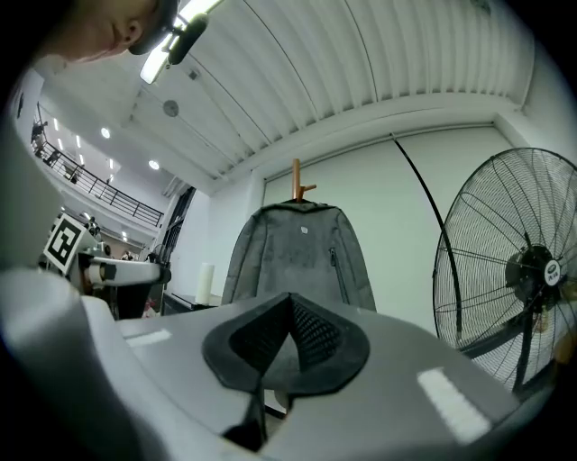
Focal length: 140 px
Does the spot at pixel column 322, row 175 lie farther from the camera than the backpack at pixel column 298, row 248?
(a) Yes (b) No
a

If you measured from the camera, would the spot at pixel column 201, row 115 or the spot at pixel column 216, row 206 be closer?
(a) the spot at pixel column 201, row 115 (b) the spot at pixel column 216, row 206
a

Guess how far the spot at pixel column 312, row 150 is from the lens.
(a) 1490mm (b) 4074mm (c) 901mm (d) 2464mm
a

I'm wondering how far the spot at pixel column 216, row 206 is from the spot at pixel column 322, row 175.
(a) 1732mm (b) 441mm (c) 222mm (d) 874mm
a

At what distance from the camera does the spot at pixel column 326, row 241 appear?
(a) 71mm (b) 719mm (c) 333mm (d) 154mm
c

Guess how far the spot at pixel column 194, row 306 is from the lens.
(a) 806mm (b) 229mm (c) 430mm
c

